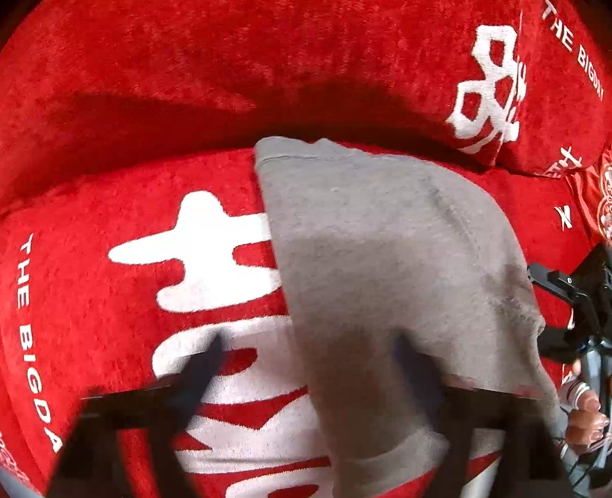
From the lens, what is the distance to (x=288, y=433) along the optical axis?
0.18m

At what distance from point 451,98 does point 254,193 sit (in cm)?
20.1

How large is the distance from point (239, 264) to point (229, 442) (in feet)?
0.55

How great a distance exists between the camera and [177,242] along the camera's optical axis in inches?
8.16

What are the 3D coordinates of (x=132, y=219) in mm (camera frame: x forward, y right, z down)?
(198, -166, -30)

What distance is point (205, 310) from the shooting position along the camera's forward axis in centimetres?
20.0

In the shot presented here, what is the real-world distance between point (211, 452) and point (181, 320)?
0.430 feet

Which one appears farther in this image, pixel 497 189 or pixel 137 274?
pixel 497 189

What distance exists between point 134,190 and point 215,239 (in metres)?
0.10

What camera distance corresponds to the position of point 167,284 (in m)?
0.20

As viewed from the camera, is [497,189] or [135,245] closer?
[135,245]

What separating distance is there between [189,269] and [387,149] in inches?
8.78

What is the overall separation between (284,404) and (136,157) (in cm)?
25.9

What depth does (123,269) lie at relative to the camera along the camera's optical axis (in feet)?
0.63

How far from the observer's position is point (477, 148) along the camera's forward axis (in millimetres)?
224

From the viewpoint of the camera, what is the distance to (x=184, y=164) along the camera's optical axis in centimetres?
21.3

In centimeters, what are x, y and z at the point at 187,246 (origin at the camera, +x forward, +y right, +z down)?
(20.9, -10.8, -0.3)

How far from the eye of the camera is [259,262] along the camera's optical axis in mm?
217

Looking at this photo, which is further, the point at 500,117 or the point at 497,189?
the point at 497,189

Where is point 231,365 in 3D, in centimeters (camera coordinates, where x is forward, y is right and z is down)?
(19.3, -6.5, 9.9)

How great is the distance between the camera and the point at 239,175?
0.22 m
